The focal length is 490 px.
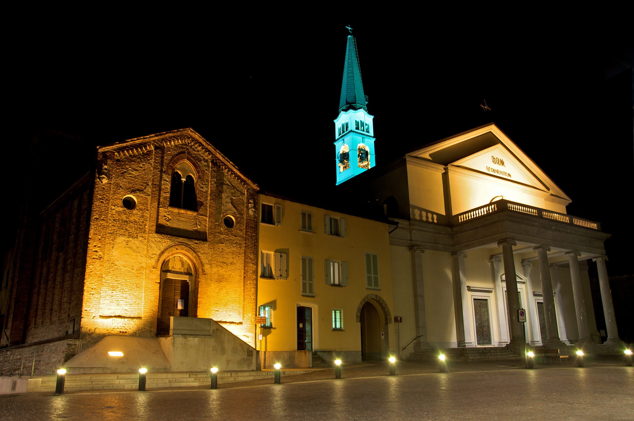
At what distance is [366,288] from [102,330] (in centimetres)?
1342

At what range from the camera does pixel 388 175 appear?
3209 cm

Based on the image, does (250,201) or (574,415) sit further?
(250,201)

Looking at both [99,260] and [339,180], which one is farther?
[339,180]

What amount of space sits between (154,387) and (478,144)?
90.2 feet

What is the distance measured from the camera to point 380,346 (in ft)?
87.9

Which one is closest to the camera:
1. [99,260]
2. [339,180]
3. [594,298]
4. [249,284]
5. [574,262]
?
[99,260]

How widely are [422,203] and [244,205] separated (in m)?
12.9

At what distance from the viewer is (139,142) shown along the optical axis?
1995cm

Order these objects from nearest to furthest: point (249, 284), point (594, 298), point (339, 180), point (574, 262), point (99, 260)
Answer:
1. point (99, 260)
2. point (249, 284)
3. point (574, 262)
4. point (594, 298)
5. point (339, 180)

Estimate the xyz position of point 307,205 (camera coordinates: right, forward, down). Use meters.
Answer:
(-0.46, 24.67, -0.24)

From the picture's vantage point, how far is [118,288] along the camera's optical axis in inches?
715

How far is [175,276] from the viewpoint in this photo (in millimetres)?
19922

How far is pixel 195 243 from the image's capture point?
20578mm

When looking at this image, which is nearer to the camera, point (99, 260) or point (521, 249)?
point (99, 260)

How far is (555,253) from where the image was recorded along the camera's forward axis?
3200 cm

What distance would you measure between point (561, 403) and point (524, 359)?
54.1 ft

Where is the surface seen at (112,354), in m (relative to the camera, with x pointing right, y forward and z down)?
(-6.78, 16.23, 4.77)

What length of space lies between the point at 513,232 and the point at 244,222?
15.5 meters

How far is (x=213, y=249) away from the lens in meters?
21.1

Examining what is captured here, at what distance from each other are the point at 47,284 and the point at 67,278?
3.67 m

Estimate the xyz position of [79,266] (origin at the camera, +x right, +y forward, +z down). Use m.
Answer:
(-8.94, 18.38, 2.10)

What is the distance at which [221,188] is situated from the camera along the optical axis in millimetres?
22203
